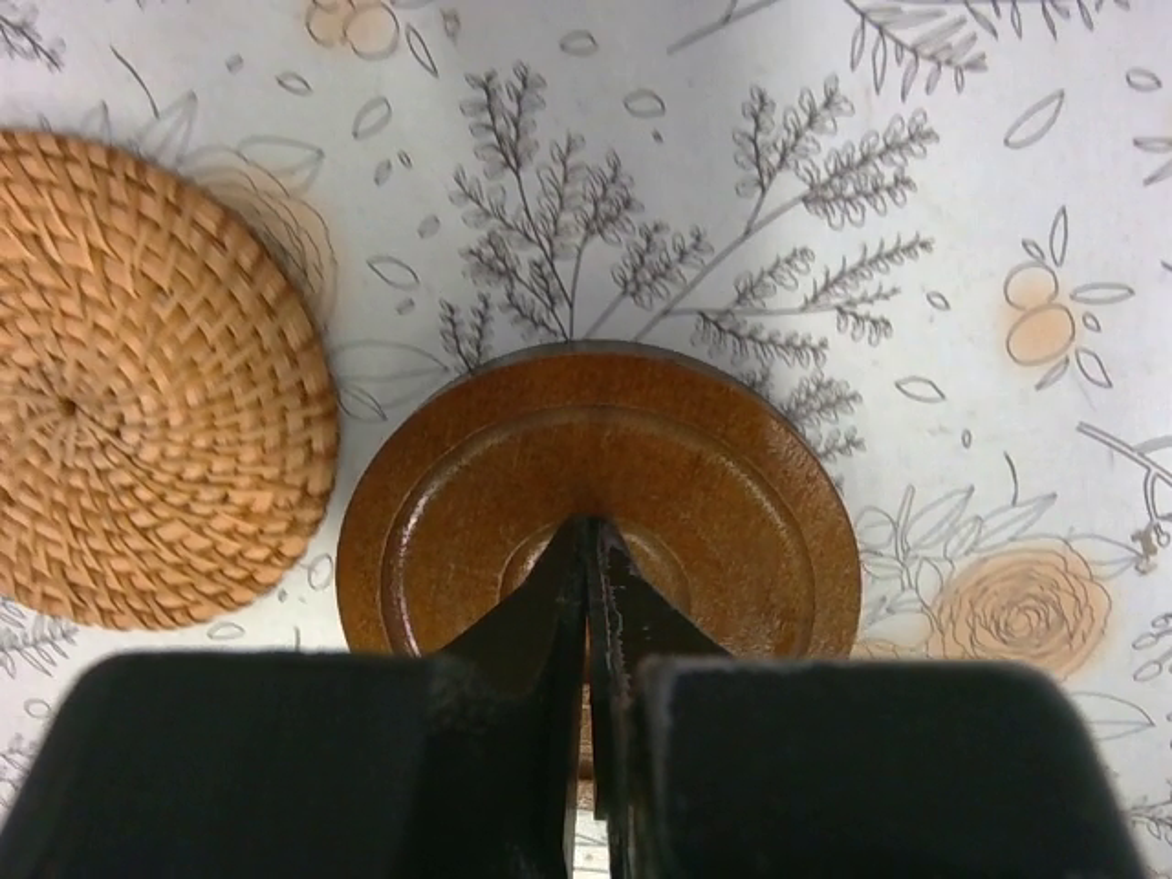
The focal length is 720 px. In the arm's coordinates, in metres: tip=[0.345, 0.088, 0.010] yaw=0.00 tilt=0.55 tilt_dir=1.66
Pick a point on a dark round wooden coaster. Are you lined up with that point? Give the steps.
Dark round wooden coaster: at (632, 434)
Going straight down, the gripper lands at: (591, 526)
Error right in the image ≈ 0.009 m
Error up in the image ≈ 0.024 m
Image right, in the arm's axes = (cos(yaw), sin(yaw)) = (cos(0.00), sin(0.00)) = (1.000, 0.000)
Image up, in the arm's axes = (-sin(yaw), cos(yaw)) = (0.000, 1.000)
Move = error right × image right + error up × image up = 0.009 × (1.000, 0.000) + 0.024 × (0.000, 1.000) = (0.009, 0.024) m
Target = tip + move = (0.345, 0.088) + (0.009, 0.024) = (0.354, 0.112) m
Distance to move = √(0.009² + 0.024²) = 0.026 m
Lined up (within 0.02 m)? 0.026 ≥ 0.02, so no
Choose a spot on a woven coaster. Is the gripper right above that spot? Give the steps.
Woven coaster: at (169, 412)
Going straight down, the gripper lands at: (591, 526)
Error right in the image ≈ -0.086 m
Error up in the image ≈ 0.027 m
Image right, in the arm's axes = (cos(yaw), sin(yaw)) = (cos(0.00), sin(0.00)) = (1.000, 0.000)
Image up, in the arm's axes = (-sin(yaw), cos(yaw)) = (0.000, 1.000)
Move = error right × image right + error up × image up = -0.086 × (1.000, 0.000) + 0.027 × (0.000, 1.000) = (-0.086, 0.027) m
Target = tip + move = (0.345, 0.088) + (-0.086, 0.027) = (0.259, 0.115) m
Distance to move = √((-0.086)² + 0.027²) = 0.090 m
Lined up (within 0.02 m)? 0.090 ≥ 0.02, so no
